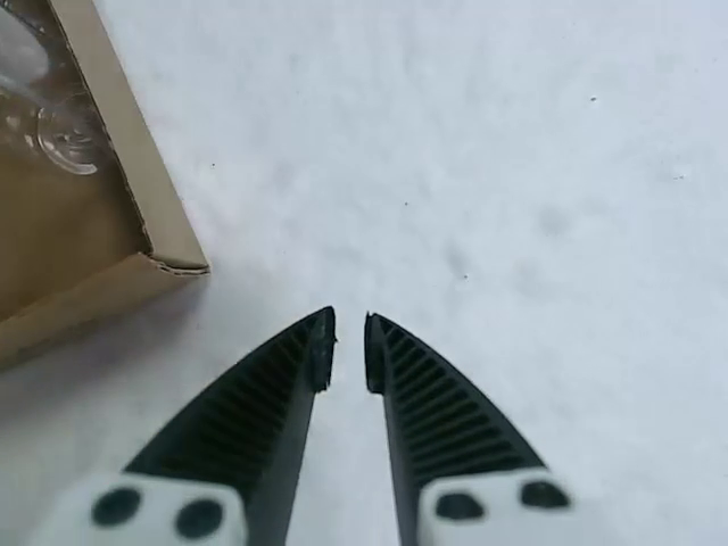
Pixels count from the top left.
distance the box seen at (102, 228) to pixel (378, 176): 110 mm
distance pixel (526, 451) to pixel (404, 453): 21 mm
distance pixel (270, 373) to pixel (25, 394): 150 mm
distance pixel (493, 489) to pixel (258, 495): 36 mm
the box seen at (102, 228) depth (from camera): 202 mm
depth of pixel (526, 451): 89 mm
